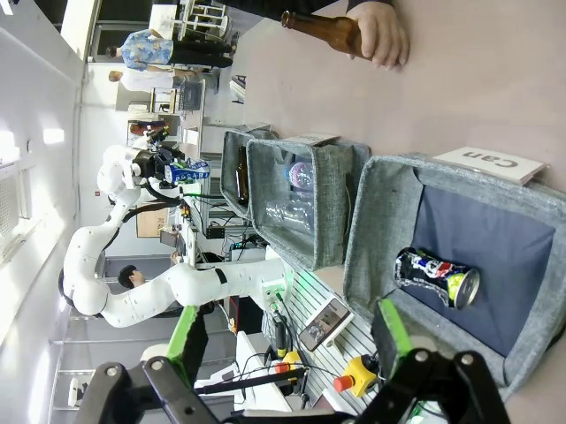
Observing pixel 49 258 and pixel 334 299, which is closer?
pixel 334 299

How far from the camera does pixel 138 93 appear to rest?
5.164 m

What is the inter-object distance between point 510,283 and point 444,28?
34.4 centimetres

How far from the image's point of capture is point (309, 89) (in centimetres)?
68.7

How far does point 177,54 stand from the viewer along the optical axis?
12.373ft

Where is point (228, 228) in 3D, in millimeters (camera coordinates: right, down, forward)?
(-465, 88, 2699)

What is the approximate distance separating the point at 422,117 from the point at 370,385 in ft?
2.027

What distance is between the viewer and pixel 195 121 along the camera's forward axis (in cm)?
219.5

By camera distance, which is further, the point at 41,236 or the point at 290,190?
the point at 41,236

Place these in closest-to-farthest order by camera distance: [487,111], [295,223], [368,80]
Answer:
[487,111], [368,80], [295,223]

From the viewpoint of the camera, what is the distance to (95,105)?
4.931 m

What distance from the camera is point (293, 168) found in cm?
65.8

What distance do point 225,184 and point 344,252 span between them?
62.0 centimetres

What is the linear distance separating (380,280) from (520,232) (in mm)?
232

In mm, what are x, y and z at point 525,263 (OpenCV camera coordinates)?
(260, 49, 271)

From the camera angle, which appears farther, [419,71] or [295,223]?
[295,223]

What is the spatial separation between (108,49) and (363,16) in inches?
177.94

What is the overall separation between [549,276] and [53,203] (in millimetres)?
5010

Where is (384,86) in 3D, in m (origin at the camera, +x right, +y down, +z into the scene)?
(0.165, -0.216, 0.475)

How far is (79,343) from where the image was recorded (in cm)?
341.4

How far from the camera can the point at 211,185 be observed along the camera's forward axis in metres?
2.507

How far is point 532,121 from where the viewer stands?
0.259m

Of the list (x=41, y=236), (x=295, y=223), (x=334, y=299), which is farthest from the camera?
(x=41, y=236)
